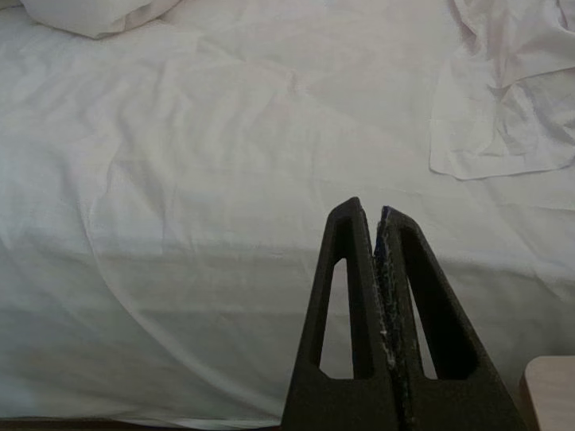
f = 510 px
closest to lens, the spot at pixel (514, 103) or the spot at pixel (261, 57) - the spot at pixel (514, 103)
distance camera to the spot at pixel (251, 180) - 43 centimetres
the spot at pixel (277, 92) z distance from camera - 54 centimetres
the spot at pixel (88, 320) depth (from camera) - 45 centimetres
